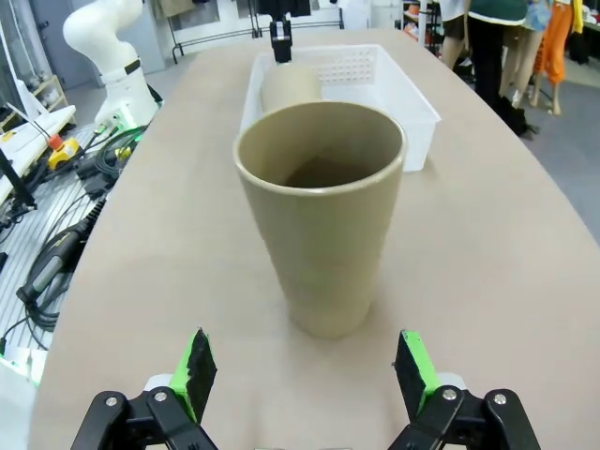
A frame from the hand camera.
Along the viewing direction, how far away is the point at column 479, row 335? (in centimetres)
24.0 cm

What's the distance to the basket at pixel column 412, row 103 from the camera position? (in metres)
0.388 m

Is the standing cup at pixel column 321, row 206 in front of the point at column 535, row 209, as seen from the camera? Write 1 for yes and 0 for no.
1

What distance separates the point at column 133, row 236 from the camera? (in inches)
14.0 in

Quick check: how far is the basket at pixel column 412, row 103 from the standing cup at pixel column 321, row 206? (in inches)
12.5 in

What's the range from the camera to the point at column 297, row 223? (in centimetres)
15.1 cm

